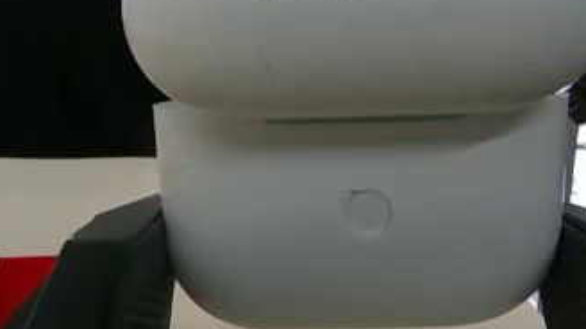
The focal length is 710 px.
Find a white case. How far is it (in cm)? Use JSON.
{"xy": [365, 165], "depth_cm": 8.2}
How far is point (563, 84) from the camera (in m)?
0.077
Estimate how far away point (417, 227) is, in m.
0.083
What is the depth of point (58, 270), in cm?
7.3
